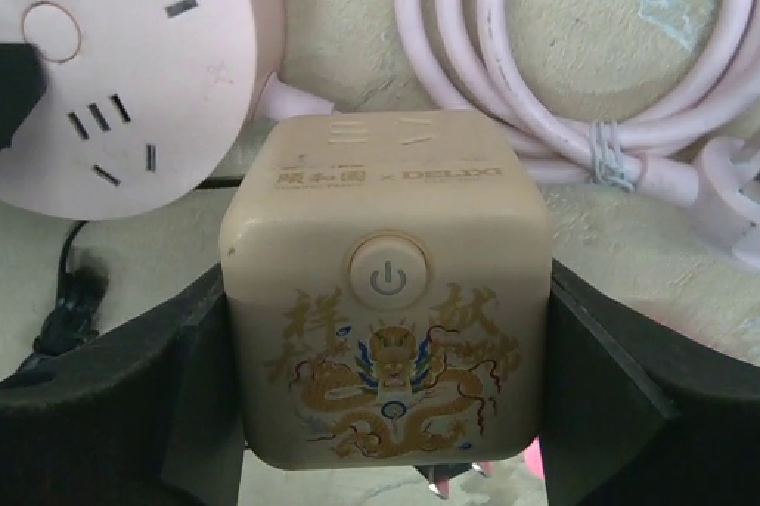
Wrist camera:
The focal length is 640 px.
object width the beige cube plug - 2.1 inches
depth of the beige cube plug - 4.1 inches
